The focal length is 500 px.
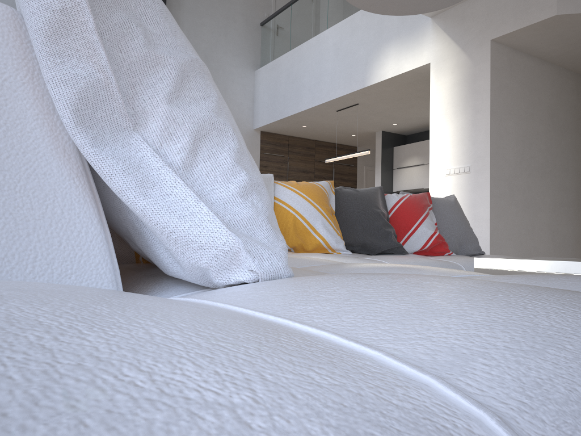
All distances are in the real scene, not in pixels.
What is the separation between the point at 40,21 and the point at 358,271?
648 mm

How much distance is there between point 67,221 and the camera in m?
0.54

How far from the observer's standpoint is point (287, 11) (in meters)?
8.31

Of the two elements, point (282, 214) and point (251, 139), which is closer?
point (282, 214)

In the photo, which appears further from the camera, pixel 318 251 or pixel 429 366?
pixel 318 251

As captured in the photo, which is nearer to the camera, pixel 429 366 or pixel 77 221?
pixel 429 366

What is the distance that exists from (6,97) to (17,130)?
0.04 m

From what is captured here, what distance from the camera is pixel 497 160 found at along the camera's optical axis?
15.9 feet

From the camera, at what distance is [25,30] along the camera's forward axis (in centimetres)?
53

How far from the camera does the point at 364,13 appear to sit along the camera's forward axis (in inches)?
255

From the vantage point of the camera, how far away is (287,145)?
9.28m

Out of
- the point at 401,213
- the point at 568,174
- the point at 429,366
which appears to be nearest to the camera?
the point at 429,366

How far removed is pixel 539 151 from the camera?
206 inches

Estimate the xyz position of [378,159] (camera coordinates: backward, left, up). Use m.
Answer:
(-8.75, -1.53, 1.01)

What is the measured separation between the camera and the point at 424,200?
3064mm

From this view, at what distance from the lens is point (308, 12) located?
25.5 feet

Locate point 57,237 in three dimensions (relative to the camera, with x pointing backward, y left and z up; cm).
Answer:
(-54, 25, -2)

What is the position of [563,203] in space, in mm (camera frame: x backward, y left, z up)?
(-5452, -2954, 157)

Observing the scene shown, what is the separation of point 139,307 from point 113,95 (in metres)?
0.35

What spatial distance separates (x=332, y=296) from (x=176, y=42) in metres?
0.39

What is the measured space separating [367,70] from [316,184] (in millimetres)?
4167

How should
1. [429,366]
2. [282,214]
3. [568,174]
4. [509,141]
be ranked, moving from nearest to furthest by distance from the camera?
[429,366] → [282,214] → [509,141] → [568,174]

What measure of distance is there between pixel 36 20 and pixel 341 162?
9.58 meters
